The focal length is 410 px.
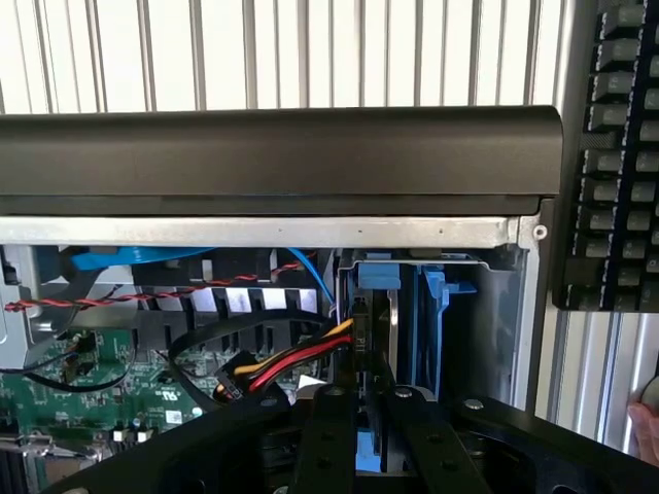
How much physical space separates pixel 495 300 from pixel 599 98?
0.575 ft

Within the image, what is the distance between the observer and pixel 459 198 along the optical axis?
138 mm

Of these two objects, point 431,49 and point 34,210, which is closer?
point 34,210

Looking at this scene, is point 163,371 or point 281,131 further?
point 163,371

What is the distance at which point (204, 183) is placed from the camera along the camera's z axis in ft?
0.469

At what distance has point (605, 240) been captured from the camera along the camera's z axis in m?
0.270

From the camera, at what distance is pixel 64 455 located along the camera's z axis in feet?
1.140

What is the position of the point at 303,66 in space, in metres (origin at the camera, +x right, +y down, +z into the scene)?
(-0.019, -0.139, 0.303)

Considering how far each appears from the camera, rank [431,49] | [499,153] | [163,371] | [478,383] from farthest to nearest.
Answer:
[163,371], [431,49], [478,383], [499,153]

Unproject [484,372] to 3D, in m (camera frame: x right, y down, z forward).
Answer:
(0.077, 0.060, 0.200)

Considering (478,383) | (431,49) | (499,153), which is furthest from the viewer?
(431,49)

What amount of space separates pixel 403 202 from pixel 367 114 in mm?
33

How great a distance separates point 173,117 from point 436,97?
0.217 metres

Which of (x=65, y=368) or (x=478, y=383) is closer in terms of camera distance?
(x=478, y=383)

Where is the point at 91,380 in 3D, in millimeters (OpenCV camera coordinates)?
(-200, 108, 337)

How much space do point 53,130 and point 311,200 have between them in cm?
9.9

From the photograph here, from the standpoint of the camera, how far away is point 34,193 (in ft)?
0.487

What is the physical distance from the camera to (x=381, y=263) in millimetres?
161

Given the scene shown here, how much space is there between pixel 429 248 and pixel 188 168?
0.091 metres

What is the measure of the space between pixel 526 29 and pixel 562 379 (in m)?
0.274

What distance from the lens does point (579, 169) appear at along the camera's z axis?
28.0cm

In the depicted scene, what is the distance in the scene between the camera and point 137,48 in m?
0.307

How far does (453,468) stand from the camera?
0.243ft
